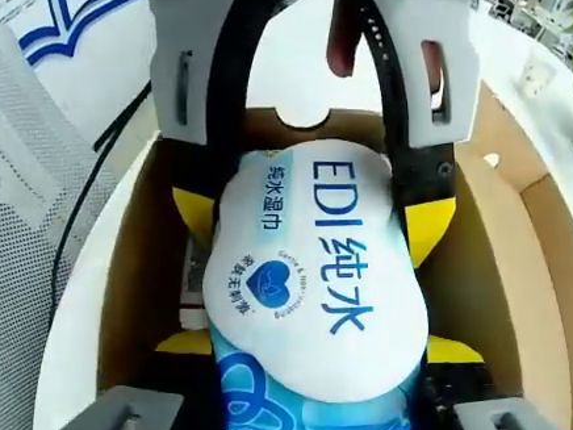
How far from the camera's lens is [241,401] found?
7.0cm

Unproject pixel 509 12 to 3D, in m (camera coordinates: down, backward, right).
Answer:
(-3.534, -2.630, 3.713)

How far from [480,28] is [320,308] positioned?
1044 mm

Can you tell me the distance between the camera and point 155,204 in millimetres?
130

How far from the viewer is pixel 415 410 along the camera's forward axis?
6.3 cm

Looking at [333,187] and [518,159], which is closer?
[333,187]

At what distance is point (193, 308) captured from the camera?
0.14 m

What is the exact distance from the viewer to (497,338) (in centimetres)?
8.4

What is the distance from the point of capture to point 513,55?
0.49 m

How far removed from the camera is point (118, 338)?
89mm

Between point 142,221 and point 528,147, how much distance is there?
0.25 metres

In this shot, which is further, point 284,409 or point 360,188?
point 360,188

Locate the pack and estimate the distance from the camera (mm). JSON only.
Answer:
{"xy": [313, 275], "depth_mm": 85}

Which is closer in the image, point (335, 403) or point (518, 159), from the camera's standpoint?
point (335, 403)

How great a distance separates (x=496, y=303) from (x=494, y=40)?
2.995 ft

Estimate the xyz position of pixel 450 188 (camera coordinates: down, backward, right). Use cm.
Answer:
(-0.9, -8.3, 5.5)

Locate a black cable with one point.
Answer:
(87,191)

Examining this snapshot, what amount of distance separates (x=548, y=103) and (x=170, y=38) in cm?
67.6

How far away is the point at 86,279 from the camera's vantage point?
0.17 metres

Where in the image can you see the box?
[515,275]
